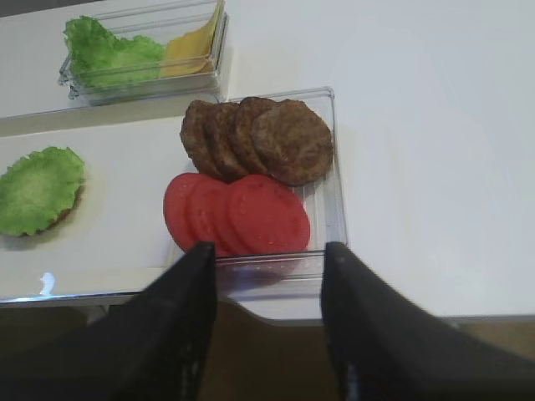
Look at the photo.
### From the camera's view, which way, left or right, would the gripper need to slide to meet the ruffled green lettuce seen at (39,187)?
left

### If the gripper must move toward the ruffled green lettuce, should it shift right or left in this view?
left

